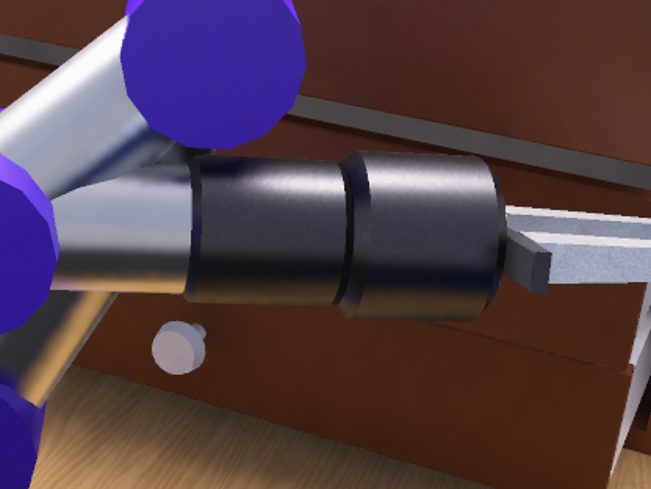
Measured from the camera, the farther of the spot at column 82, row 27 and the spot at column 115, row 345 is the spot at column 115, row 345.
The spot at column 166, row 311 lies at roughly 71.1cm from the camera.
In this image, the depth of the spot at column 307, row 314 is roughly 68.1cm.
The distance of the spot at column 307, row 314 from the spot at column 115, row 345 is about 11.7cm.
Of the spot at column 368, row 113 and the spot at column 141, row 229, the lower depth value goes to the spot at column 141, row 229.
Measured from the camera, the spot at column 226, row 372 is 71.0cm away.
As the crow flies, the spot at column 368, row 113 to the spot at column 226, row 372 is 20.0cm.
